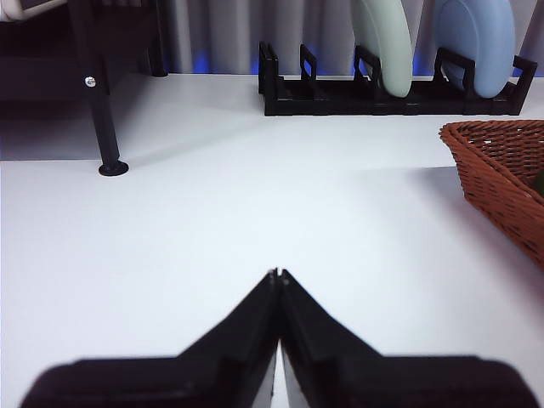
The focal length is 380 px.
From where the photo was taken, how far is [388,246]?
0.317 meters

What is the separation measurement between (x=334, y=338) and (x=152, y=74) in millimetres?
699

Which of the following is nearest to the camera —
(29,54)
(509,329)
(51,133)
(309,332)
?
(309,332)

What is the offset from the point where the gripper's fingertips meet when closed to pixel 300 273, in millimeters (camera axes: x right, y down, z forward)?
(16, 24, 154)

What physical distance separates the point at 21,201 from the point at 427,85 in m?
0.595

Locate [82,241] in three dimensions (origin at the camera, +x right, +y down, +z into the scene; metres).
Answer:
(-0.153, 0.029, 0.304)

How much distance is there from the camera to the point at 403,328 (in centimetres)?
25.0

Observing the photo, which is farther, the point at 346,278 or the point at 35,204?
the point at 35,204

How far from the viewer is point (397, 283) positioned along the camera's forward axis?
0.283m

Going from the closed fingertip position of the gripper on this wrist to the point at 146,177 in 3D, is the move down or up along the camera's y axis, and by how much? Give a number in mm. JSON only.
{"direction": "up", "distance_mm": 55}

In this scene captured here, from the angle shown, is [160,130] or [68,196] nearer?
[68,196]

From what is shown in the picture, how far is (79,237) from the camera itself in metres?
0.307

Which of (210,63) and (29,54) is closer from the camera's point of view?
(29,54)

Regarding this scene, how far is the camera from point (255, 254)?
0.988 ft

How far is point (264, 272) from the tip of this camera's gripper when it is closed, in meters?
0.155

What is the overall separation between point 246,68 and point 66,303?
1.947 feet

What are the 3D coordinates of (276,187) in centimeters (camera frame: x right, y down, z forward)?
(-0.2, -1.7, 38.7)

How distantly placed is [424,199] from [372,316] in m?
0.170

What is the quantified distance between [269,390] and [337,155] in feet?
1.221

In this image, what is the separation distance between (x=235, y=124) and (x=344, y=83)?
0.739 feet

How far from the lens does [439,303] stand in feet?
0.881

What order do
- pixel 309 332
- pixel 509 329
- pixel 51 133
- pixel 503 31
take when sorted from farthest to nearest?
pixel 503 31, pixel 51 133, pixel 509 329, pixel 309 332

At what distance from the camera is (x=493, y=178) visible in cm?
30.4

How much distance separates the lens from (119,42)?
1.357ft

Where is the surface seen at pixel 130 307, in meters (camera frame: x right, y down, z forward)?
(-0.096, 0.067, 0.252)

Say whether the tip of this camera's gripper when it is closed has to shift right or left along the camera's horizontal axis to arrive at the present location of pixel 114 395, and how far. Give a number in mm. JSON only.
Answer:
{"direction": "left", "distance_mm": 22}

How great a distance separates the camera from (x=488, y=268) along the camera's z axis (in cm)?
30.2
